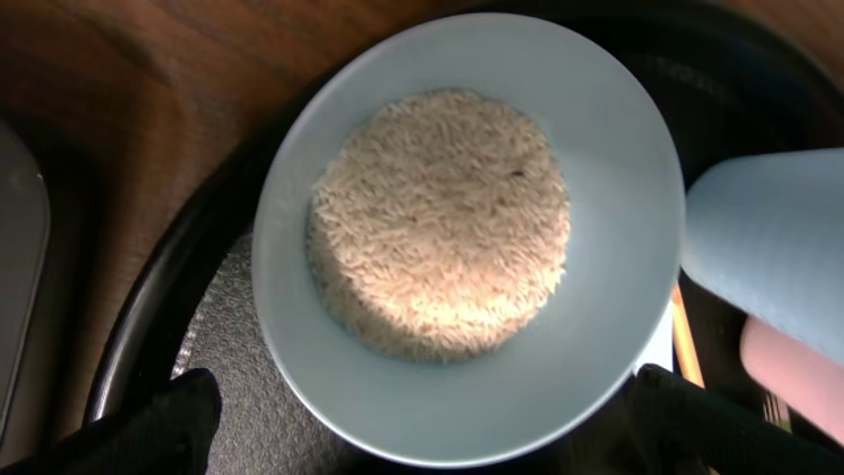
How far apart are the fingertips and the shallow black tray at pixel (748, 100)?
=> 177 mm.
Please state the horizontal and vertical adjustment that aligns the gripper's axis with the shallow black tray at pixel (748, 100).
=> 132 mm right, 46 mm up.
